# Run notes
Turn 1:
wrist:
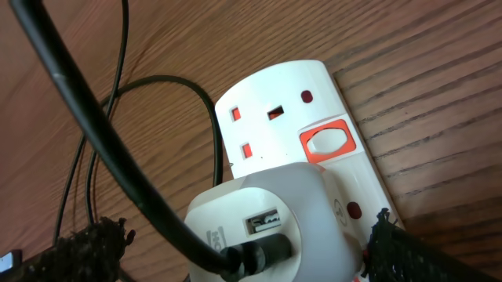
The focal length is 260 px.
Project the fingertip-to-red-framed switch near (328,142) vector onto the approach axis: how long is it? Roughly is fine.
roughly 0.03 m
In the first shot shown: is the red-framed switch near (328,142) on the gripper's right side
yes
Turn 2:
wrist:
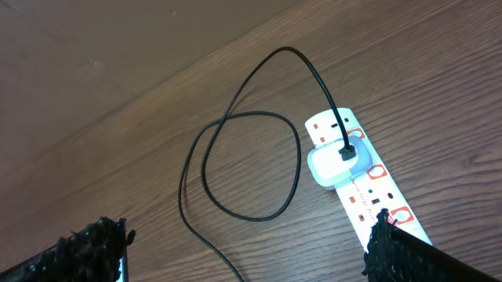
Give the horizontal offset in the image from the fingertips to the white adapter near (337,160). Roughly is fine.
right by 0.10 m
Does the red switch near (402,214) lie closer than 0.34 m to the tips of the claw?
yes
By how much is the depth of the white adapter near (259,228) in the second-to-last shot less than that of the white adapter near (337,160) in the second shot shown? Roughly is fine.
0.20 m
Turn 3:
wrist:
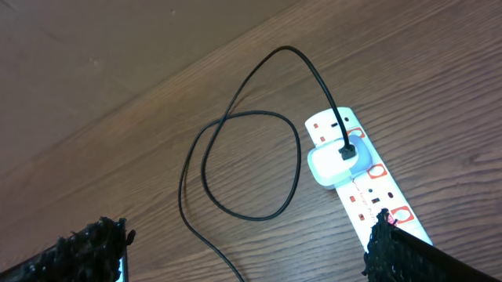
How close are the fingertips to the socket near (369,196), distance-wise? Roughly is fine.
roughly 0.25 m
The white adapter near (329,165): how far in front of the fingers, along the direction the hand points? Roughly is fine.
roughly 0.18 m
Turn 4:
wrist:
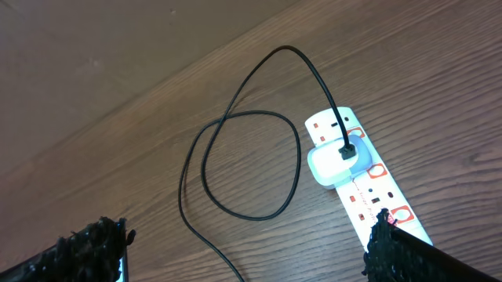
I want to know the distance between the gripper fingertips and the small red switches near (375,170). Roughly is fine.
roughly 0.26 m
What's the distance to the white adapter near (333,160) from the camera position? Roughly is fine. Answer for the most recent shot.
roughly 0.29 m
